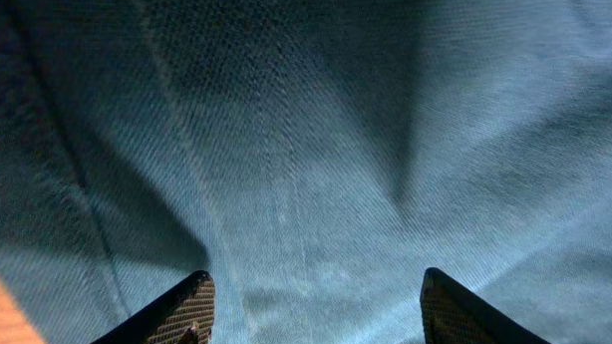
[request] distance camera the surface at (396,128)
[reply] approximately 9.0 centimeters
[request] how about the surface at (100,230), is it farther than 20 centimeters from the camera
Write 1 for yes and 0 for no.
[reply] 0
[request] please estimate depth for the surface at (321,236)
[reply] approximately 10.6 centimeters
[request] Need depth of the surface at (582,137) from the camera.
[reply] approximately 11.4 centimeters
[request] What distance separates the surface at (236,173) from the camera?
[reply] approximately 8.5 centimeters
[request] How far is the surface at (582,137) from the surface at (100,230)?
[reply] approximately 15.8 centimeters
